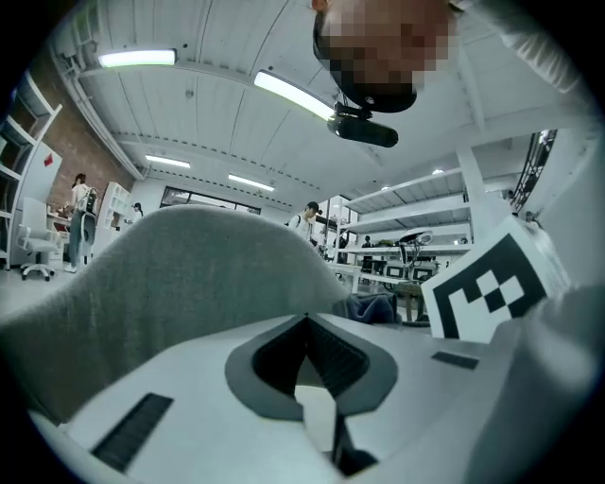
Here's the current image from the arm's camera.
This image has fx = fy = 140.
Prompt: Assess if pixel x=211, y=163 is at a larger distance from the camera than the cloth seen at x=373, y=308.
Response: yes

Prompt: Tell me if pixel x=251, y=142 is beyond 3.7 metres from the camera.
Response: no

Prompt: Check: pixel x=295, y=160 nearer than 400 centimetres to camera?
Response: yes

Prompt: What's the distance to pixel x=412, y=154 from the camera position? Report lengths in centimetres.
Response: about 205.8 centimetres

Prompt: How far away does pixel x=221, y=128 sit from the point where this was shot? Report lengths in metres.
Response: about 2.003 metres

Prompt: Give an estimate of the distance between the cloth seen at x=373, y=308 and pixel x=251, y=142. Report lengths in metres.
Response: about 3.294 metres

